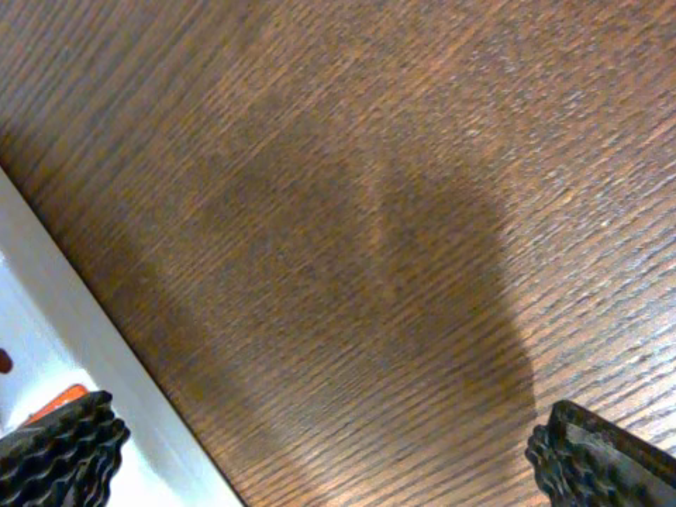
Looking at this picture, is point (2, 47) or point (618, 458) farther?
point (2, 47)

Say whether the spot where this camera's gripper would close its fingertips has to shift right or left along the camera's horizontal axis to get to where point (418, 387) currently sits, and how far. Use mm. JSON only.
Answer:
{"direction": "right", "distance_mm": 21}

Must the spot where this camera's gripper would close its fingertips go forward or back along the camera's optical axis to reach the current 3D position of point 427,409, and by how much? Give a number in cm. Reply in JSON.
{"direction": "forward", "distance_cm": 1.9}

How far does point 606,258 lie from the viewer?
0.099m

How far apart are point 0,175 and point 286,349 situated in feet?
0.319

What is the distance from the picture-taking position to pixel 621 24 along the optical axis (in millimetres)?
93

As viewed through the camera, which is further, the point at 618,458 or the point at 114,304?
the point at 114,304

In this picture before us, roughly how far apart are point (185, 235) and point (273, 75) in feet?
0.157

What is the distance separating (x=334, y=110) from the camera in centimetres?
10.9

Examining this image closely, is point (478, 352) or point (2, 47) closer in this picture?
point (478, 352)

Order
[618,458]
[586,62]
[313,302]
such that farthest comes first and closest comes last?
[313,302] → [586,62] → [618,458]

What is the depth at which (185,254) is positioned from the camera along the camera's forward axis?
0.406 feet

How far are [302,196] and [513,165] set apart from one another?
0.050 metres

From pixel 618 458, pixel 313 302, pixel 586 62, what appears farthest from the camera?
pixel 313 302

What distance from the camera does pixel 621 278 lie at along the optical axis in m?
0.098

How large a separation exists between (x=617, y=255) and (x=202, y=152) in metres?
0.101

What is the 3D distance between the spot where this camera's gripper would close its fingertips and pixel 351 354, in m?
0.024

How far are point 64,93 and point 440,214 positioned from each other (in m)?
0.109

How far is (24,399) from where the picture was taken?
112 mm

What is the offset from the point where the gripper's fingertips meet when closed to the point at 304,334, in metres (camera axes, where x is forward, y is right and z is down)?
(0.024, -0.007, -0.014)

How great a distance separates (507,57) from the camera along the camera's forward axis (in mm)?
98

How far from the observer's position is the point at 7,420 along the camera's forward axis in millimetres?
112

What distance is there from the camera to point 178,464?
118 mm

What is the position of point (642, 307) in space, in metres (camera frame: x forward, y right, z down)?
(0.098, 0.066, 0.012)

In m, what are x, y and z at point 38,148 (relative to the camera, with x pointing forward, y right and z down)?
(0.131, -0.087, -0.030)

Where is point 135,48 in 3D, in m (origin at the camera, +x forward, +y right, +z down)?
(0.121, -0.054, -0.055)

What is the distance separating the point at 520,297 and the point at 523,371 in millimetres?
17
